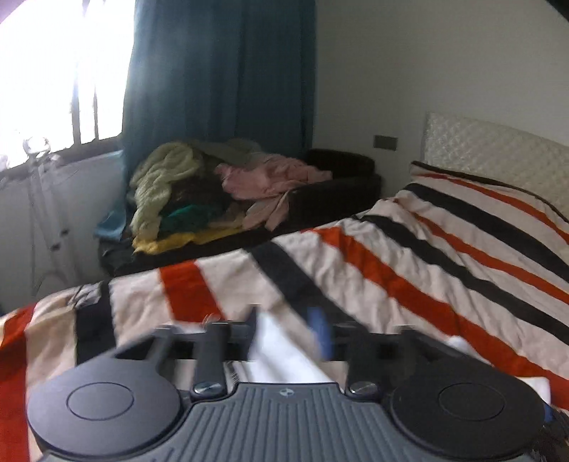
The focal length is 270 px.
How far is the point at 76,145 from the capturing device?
1.163 meters

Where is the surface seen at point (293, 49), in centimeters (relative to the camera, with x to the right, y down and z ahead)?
(6.0, -150.1, 160.1)

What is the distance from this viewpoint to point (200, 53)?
1242 mm

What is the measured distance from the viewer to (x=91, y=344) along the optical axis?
362 millimetres

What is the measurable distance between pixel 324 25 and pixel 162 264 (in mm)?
2065

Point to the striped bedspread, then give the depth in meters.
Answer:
(408,256), 0.667 meters

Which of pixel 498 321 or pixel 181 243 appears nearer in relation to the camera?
pixel 498 321

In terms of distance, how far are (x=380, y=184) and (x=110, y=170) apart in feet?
5.384

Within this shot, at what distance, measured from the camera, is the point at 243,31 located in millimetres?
1329

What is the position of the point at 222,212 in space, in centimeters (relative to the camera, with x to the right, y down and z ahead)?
(-30.9, -17.4, 126.6)

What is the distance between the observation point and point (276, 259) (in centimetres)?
62.5

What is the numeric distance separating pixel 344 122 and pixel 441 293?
5.239 feet

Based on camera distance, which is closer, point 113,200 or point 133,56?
point 133,56

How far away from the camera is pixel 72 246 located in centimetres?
120.6

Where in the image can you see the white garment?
(280, 355)

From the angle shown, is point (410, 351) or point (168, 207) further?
point (168, 207)

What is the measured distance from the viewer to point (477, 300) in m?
0.496

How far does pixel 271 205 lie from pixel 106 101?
1264 millimetres

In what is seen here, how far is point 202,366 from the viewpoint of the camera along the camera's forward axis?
0.071 meters
